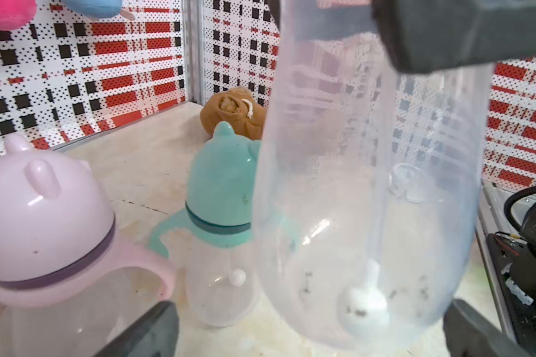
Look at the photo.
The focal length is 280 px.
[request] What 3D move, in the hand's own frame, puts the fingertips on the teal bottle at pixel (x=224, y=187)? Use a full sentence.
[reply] In the end effector's own frame, reaching the teal bottle at pixel (x=224, y=187) takes a move of 2.5 inches to the left, 0.9 inches down and 4.5 inches forward.
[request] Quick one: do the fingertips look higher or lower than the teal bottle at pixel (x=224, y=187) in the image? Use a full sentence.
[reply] The fingertips are lower in the image.
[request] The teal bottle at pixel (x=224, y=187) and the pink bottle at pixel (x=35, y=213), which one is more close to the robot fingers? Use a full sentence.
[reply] Between the teal bottle at pixel (x=224, y=187) and the pink bottle at pixel (x=35, y=213), my fingertips are closest to the teal bottle.
